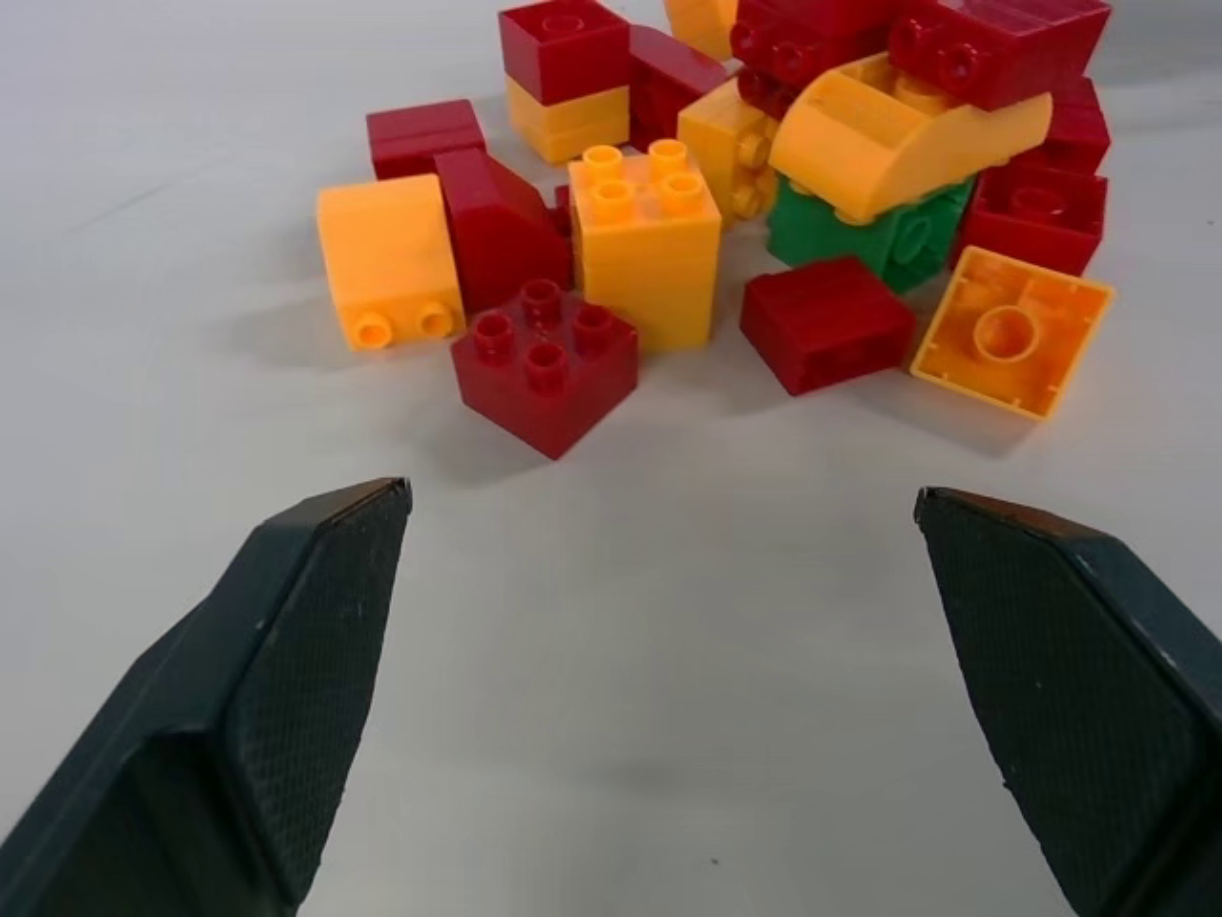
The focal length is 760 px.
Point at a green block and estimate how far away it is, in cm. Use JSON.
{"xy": [905, 243], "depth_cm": 18.6}
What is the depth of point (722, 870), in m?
0.119
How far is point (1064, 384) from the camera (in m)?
0.168
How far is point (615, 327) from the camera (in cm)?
17.5
